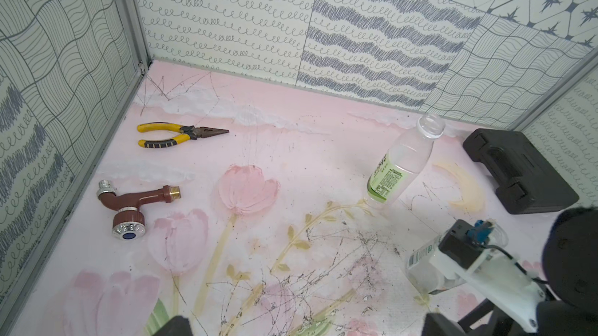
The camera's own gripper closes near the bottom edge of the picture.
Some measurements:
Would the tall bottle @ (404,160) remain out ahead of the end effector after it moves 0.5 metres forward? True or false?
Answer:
False.
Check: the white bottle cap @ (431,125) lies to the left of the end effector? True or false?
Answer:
False.
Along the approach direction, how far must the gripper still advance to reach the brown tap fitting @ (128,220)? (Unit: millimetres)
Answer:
Approx. 222 millimetres.
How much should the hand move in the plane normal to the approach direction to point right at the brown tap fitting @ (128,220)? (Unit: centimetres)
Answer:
Left by 24.7 centimetres, then down by 10.1 centimetres.
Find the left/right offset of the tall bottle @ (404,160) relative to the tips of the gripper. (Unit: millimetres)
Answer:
Right by 162 millimetres.
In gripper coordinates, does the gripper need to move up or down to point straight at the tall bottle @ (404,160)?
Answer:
Down.
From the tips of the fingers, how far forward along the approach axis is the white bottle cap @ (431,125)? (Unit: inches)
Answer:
Approx. 12.1 inches.
